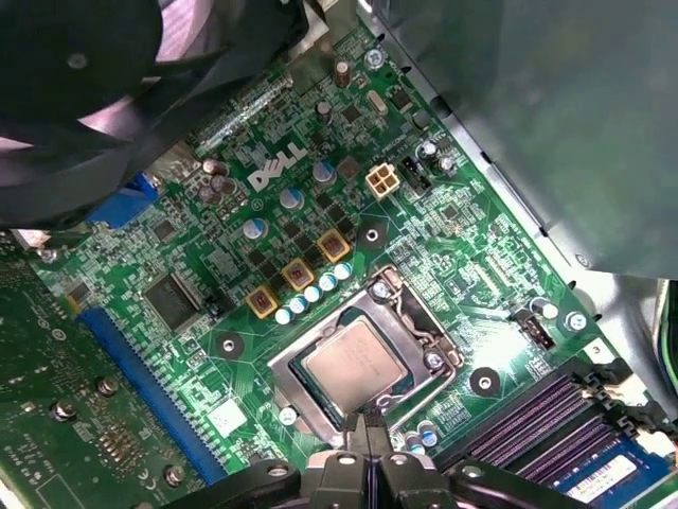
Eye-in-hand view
Prompt: Where along the depth axis is pixel (x=556, y=47), counting from the camera, in cm?
Response: approximately 9.6 centimetres

Prompt: Could you check if pixel (x=295, y=140) is closer to the camera than 8.3 centimetres? (Y/N)
Response: N

Prompt: Pixel (x=250, y=239) is how far from the camera, in cm?
Response: approximately 17.4 centimetres

Prompt: Depth to pixel (x=275, y=205), please. [cm]
Response: approximately 17.3 centimetres

Prompt: What is the depth value of pixel (x=261, y=442), in cm?
Response: approximately 17.6 centimetres

Prompt: Tell me the distance from the viewpoint to pixel (x=260, y=255). [cm]
Response: approximately 17.4 centimetres

Prompt: Compute the depth of pixel (x=458, y=161) in camera coordinates. [cm]
Response: approximately 16.8 centimetres

